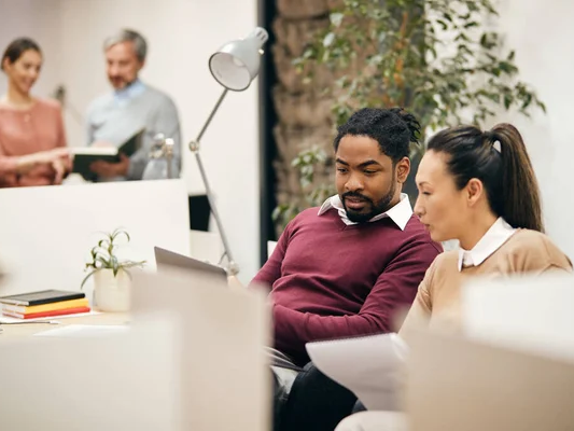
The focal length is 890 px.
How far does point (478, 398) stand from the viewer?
1.11 meters

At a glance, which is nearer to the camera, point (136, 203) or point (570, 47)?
point (136, 203)

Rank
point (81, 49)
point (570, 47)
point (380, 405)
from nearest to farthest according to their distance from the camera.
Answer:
1. point (380, 405)
2. point (570, 47)
3. point (81, 49)

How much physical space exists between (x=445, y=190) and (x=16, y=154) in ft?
11.5

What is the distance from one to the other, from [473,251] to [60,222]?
4.96ft

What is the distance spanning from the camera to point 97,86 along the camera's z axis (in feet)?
20.6

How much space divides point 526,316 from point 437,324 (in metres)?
0.69

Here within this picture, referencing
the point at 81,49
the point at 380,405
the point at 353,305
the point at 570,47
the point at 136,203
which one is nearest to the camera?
the point at 380,405

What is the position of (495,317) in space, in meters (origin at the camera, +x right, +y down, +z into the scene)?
(0.28, 0.14, 1.18)

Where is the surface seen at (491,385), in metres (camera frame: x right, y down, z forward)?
(0.25, 0.21, 1.09)

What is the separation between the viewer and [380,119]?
8.10 feet

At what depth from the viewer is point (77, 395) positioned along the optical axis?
1.07 metres

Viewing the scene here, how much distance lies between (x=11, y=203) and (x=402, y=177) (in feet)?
4.05

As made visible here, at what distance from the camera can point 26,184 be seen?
4772mm

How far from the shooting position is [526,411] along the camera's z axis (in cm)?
110

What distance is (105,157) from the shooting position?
4480 mm

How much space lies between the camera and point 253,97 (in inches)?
206

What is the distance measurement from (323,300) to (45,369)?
1.41 metres

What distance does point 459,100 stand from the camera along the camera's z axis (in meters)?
3.64

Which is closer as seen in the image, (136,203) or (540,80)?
(136,203)

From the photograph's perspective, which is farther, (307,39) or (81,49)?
(81,49)

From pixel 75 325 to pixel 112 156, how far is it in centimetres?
212

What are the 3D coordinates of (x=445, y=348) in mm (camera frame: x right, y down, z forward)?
(195, 164, 1097)
